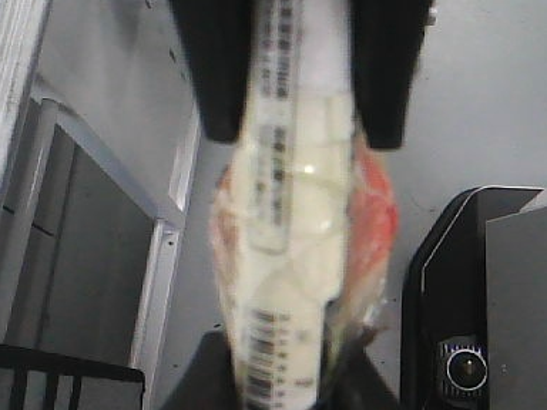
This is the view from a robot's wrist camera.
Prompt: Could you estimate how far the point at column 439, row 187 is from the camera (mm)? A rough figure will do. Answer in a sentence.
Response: Its depth is about 1121 mm.

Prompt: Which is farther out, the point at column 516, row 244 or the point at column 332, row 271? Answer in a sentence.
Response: The point at column 516, row 244 is the more distant one.

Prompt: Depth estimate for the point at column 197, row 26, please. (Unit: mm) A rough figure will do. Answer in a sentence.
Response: The depth is 84 mm.

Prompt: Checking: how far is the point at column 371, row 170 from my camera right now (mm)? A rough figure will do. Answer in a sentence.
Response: I'd say 94 mm.

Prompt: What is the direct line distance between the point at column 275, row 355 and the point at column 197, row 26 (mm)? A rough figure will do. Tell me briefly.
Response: Just about 44 mm.

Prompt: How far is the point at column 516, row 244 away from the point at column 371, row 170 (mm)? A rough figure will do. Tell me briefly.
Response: Straight line: 741 mm.

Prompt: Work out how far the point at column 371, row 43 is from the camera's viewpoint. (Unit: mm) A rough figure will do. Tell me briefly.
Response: 82 mm from the camera.

